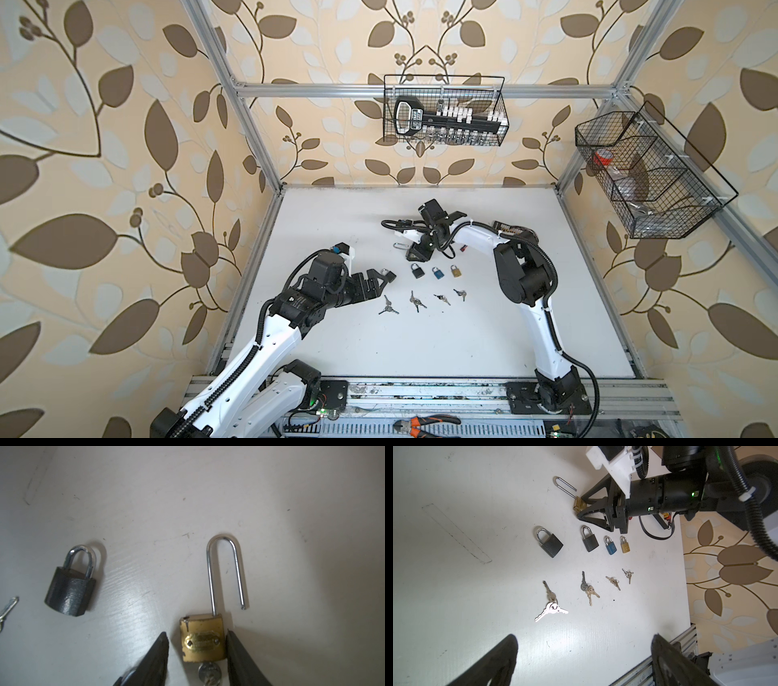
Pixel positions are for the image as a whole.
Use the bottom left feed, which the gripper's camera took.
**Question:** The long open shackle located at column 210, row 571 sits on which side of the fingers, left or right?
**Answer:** right

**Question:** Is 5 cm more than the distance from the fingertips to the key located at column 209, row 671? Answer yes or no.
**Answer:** Yes

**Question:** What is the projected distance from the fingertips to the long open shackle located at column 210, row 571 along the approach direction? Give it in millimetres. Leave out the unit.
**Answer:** 28

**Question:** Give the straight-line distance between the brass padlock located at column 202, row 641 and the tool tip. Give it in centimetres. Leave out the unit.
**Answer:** 0.6

